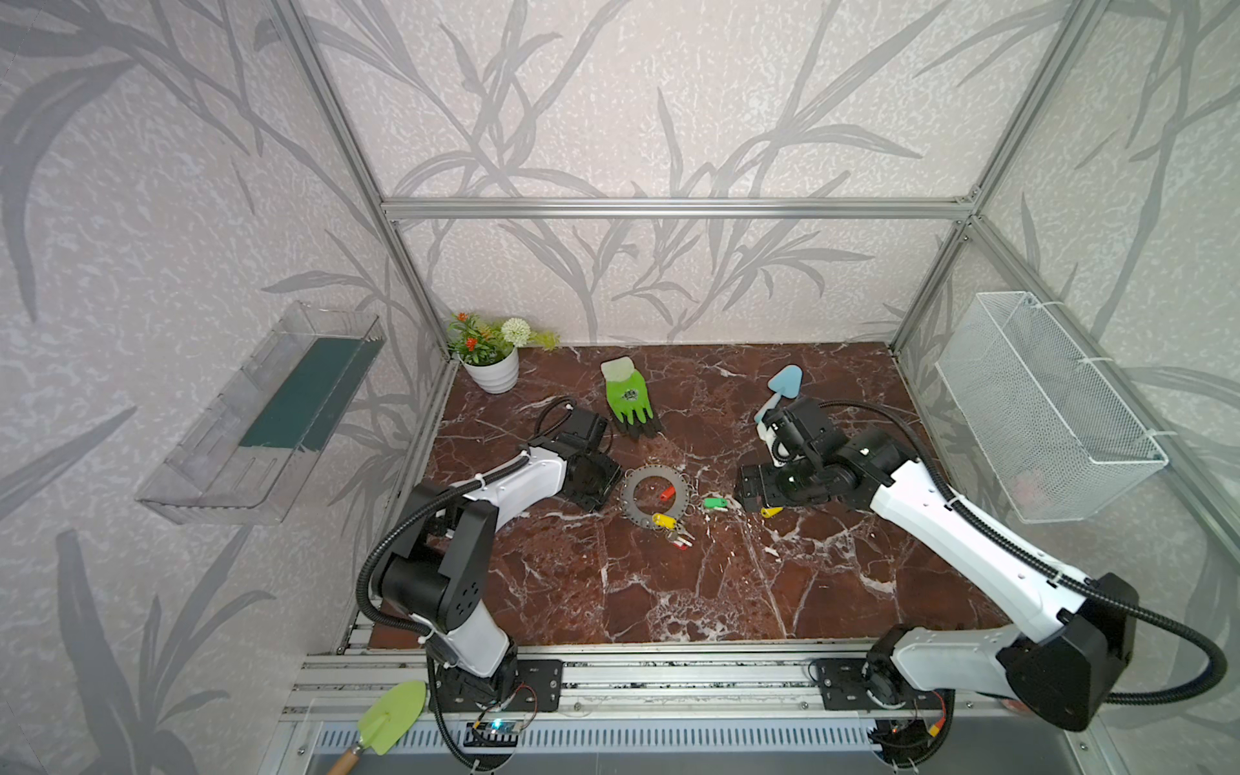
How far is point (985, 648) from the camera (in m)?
0.510
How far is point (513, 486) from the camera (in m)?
0.557
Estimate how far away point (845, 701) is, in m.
0.737
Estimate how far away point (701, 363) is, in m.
1.199
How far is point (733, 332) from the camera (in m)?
1.247
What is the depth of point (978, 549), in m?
0.447
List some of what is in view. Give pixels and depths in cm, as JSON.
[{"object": "white wire mesh basket", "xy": [1054, 431], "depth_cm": 65.1}]
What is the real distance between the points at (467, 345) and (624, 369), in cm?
36.2
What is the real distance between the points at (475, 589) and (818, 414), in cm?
44.0
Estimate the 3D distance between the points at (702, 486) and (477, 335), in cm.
57.5
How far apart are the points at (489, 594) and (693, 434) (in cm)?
51.4
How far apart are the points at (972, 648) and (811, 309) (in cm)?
82.6
